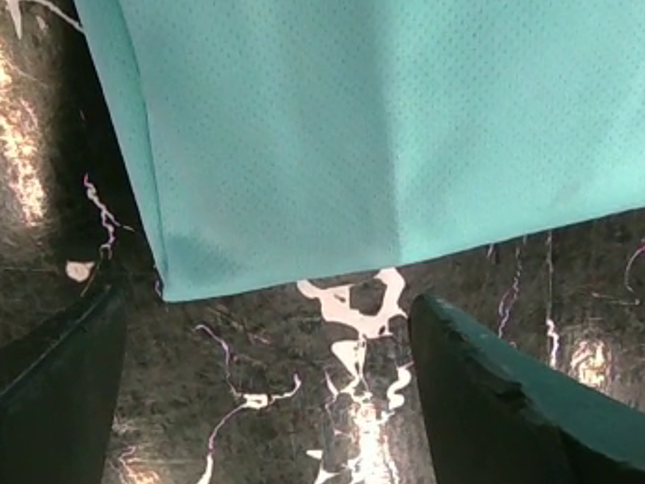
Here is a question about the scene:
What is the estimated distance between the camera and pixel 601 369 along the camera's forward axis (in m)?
0.207

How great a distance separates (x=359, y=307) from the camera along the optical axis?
0.601 ft

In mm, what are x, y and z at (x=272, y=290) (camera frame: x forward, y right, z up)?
(176, -12, -12)

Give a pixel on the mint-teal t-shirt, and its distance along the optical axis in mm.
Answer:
[427,10], 140 mm

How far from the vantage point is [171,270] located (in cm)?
16.2

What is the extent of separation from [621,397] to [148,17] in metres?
0.166

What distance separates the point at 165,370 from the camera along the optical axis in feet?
0.593

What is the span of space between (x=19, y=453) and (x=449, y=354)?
7.0 cm

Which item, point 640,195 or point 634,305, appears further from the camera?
point 634,305

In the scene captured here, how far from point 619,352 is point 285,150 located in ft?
0.380

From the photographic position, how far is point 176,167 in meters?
0.150

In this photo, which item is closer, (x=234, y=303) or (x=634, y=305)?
(x=234, y=303)

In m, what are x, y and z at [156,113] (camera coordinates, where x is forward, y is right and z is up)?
(0.144, -0.033, 0.026)

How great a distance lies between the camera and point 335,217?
15.9 centimetres

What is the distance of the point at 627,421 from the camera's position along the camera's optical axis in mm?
88

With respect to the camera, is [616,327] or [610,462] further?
[616,327]

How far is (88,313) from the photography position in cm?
12.7

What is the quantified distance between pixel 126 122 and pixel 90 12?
2.2 centimetres
